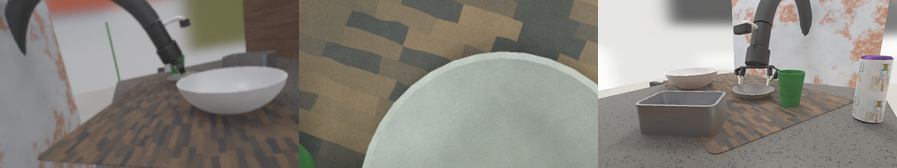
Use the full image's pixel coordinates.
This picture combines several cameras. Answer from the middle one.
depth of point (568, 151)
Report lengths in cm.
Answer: 17 cm.
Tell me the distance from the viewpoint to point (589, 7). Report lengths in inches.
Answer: 7 in.
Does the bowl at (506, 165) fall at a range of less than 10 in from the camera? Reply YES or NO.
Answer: YES.
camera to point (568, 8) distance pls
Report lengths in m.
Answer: 0.18 m.
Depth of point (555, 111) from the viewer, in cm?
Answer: 17 cm.
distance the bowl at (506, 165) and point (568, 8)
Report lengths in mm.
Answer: 86 mm.
